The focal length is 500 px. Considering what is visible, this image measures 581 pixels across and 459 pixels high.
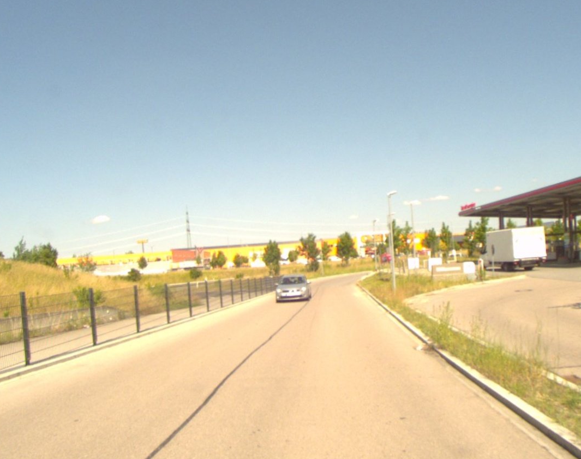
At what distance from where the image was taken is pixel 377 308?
64.2 feet

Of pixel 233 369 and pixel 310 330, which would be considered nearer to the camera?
pixel 233 369

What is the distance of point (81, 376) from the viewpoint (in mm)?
8605

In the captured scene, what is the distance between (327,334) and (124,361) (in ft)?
17.0

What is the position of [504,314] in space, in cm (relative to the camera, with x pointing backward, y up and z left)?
(-1460, -255, -643)

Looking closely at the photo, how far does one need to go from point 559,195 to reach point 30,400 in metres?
44.0

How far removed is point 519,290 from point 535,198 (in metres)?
28.1

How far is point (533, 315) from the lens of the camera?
1357 centimetres

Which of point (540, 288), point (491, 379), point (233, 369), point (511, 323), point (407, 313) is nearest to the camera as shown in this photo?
point (491, 379)

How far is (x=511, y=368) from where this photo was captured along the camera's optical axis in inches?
257

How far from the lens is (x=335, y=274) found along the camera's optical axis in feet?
208

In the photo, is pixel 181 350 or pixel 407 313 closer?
pixel 181 350

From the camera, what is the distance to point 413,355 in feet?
30.7

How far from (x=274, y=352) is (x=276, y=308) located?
41.0 feet

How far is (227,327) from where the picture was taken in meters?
15.8

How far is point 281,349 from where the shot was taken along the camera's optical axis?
424 inches

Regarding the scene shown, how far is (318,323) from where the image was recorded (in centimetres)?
1522

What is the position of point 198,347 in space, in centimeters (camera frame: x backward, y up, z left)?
(-1151, -282, 214)

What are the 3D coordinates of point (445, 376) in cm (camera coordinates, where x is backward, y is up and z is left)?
(-746, -228, -242)

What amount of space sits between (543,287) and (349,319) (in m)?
12.1

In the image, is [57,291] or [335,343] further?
[57,291]

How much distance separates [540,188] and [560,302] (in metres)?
27.4

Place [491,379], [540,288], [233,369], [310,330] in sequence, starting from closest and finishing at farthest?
1. [491,379]
2. [233,369]
3. [310,330]
4. [540,288]
